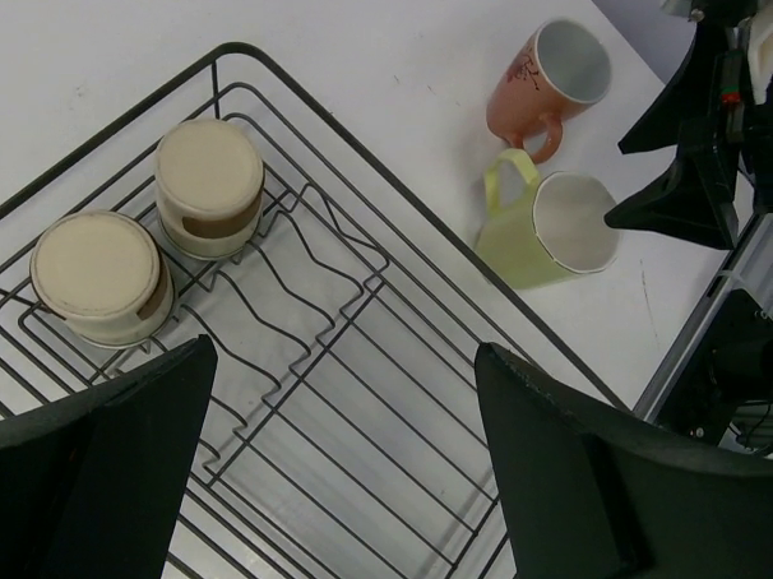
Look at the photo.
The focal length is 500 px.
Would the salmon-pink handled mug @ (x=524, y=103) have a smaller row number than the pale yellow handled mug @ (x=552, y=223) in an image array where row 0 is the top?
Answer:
Yes.
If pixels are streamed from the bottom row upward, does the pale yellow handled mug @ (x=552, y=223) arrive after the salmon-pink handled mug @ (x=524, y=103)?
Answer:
No.
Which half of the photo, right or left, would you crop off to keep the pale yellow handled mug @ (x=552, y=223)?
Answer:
Left.
